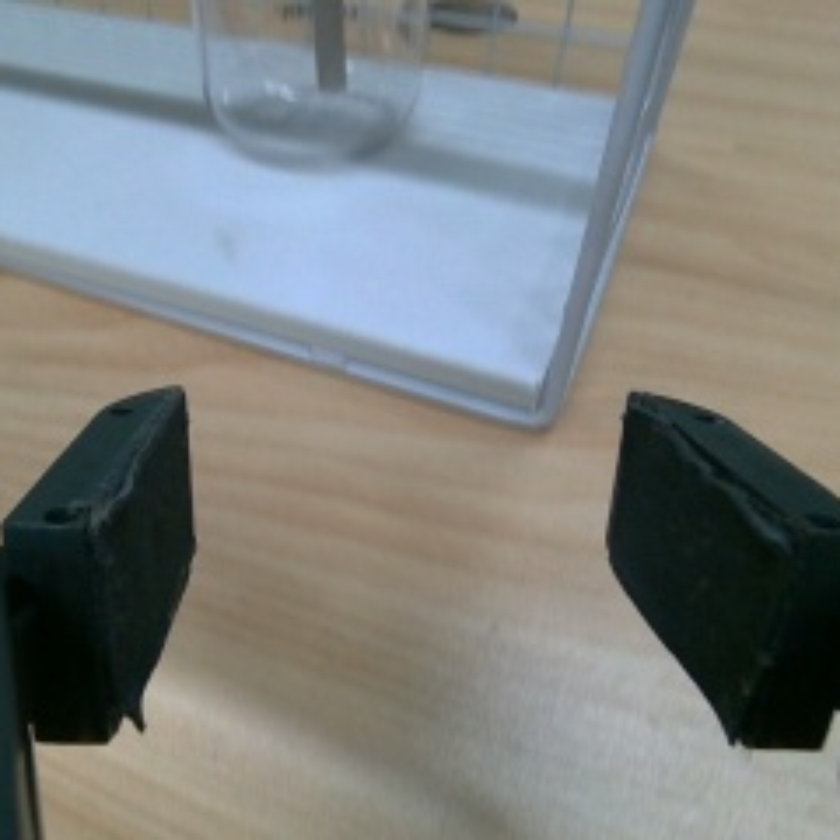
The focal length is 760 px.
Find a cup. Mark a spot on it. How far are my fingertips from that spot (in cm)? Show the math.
Where the fingertips would meet: at (401, 464), depth ≈ 11.2 cm
Cup: at (309, 61), depth ≈ 21.5 cm
Forward = object depth - fingertip depth = 21.5 - 11.2 = 10.3 cm
Right of the fingertips ≈ -1.8 cm
Down from the fingertips ≈ -10.8 cm
Straight-line distance = √(forward² + right² + down²) = √(10.3² + (-1.8)² + (-10.8)²) = 15.0 cm
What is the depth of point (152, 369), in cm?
20.7
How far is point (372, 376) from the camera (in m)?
0.197
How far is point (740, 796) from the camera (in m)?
0.132
